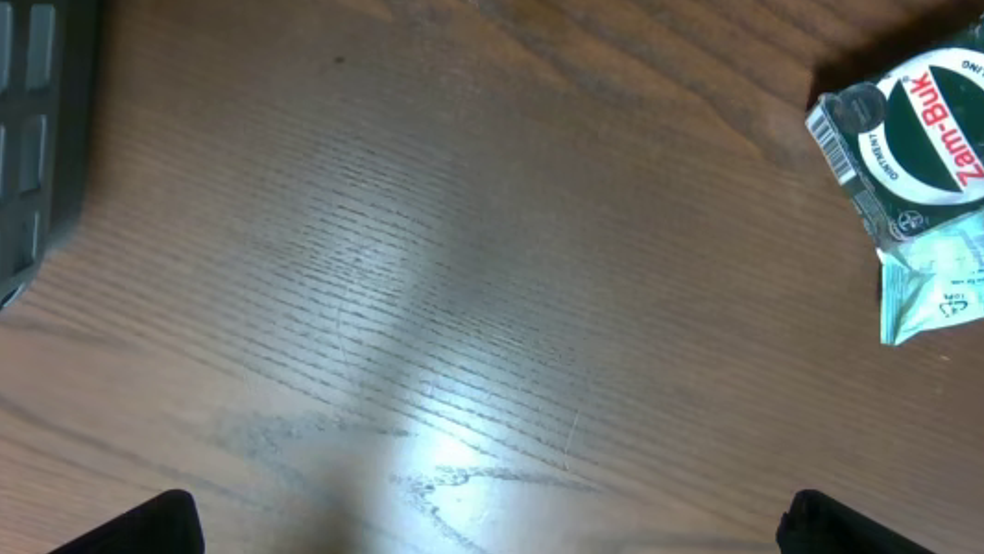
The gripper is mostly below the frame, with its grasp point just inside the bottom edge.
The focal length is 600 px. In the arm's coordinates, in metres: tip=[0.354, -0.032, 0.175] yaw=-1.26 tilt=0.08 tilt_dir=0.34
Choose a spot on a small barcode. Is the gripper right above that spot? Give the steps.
Small barcode: pixel (818, 122)
Where the gripper would land: (484, 239)
Gap right in the image ~ 0.130 m
Gap up in the image ~ 0.053 m
Image right, in the arm's axes = (cos(yaw), sin(yaw)) = (cos(-1.26), sin(-1.26)) = (0.306, -0.952)
Image up, in the arm's axes = (-sin(yaw), cos(yaw)) = (0.952, 0.306)
Move = gap right * image right + gap up * image up = 0.130 * (0.306, -0.952) + 0.053 * (0.952, 0.306) = (0.090, -0.108) m
Target = tip + move = (0.354, -0.032) + (0.090, -0.108) = (0.444, -0.140) m
Length of the move = sqrt(0.090**2 + (-0.108)**2) = 0.141 m
Lined up (within 0.02 m)? 0.141 >= 0.02, so no
